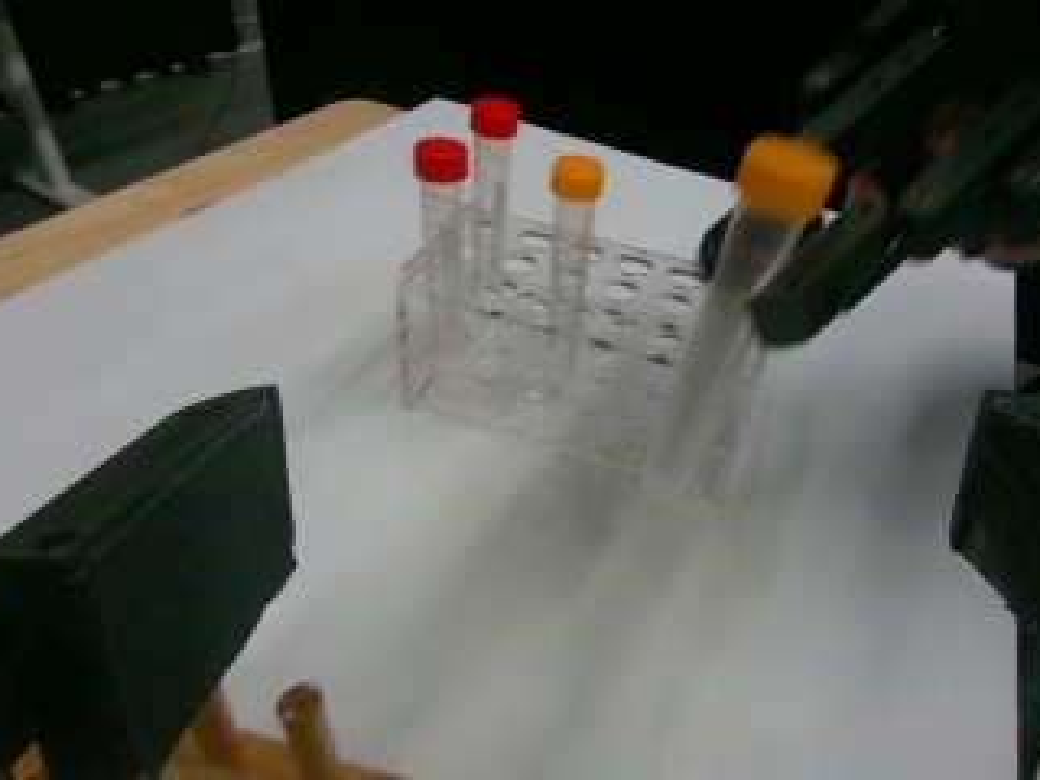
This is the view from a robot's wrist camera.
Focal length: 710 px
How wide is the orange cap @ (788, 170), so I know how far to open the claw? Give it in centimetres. around 2.0 cm
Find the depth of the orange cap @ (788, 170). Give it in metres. around 0.153 m
